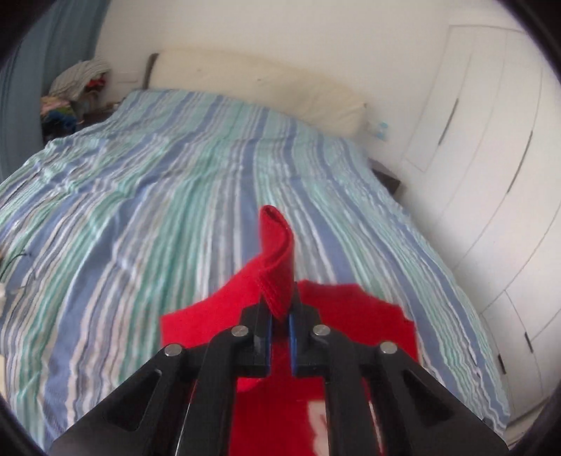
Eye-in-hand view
The surface at column 146, row 313 has a depth from the camera of 26.5 centimeters.
Of the two, the surface at column 174, row 219 and the surface at column 302, row 222, the one nearest the camera is the surface at column 174, row 219.
The surface at column 173, row 223 has a depth from the camera of 43.5 centimeters.
The nearer to the camera, of the surface at column 98, row 162 and the surface at column 342, row 119, is the surface at column 98, row 162.
Measured from the camera, the surface at column 163, row 178 is 56.4 centimeters away.
